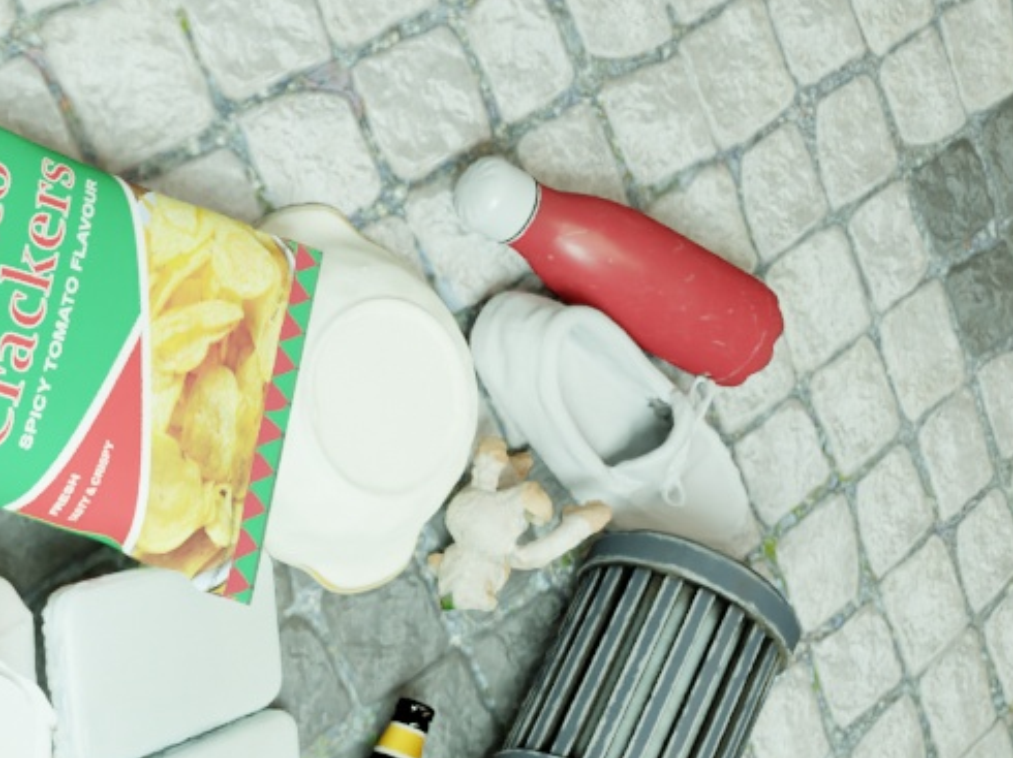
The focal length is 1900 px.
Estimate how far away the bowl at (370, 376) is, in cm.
104.1
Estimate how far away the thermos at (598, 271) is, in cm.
114.4
